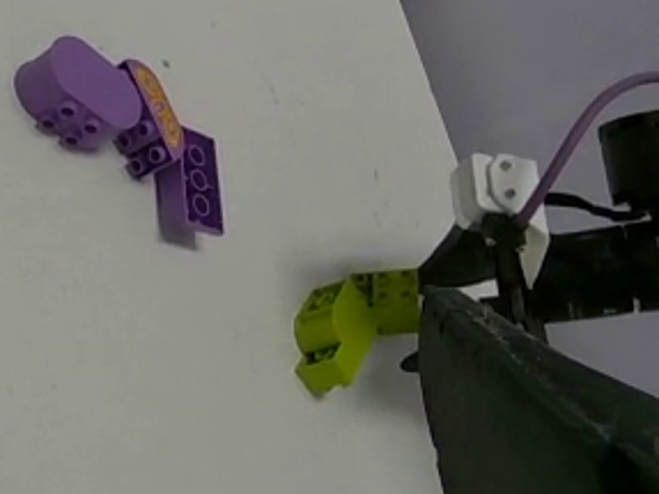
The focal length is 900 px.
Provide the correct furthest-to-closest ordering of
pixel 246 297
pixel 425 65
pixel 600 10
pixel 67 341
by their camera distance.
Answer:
pixel 425 65, pixel 600 10, pixel 246 297, pixel 67 341

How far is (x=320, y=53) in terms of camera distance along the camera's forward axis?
2.428 feet

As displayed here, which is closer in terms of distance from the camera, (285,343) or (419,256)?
(285,343)

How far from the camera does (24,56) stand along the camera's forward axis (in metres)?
0.47

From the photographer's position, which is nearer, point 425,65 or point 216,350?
point 216,350

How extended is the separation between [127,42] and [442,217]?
1.211ft

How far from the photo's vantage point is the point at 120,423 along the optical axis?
0.45 meters

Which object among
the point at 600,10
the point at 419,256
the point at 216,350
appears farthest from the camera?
the point at 600,10

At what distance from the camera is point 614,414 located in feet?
0.31

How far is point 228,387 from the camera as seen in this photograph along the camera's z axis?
0.52m

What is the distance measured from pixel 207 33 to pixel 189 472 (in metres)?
0.30

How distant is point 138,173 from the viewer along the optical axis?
1.660ft

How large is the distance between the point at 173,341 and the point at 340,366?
118 millimetres

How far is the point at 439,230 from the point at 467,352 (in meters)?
0.69

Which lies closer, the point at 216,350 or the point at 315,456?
the point at 216,350

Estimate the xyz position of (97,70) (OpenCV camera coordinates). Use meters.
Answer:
(-0.123, -0.094, 0.466)

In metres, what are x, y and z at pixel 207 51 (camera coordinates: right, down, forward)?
(-0.084, -0.135, 0.611)

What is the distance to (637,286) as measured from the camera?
1.875ft

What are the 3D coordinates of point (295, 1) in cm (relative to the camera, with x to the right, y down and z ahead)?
(-2.9, -20.2, 73.5)

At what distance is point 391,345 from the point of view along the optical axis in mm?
678

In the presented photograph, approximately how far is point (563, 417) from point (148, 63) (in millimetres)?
497

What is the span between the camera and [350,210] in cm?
69.6
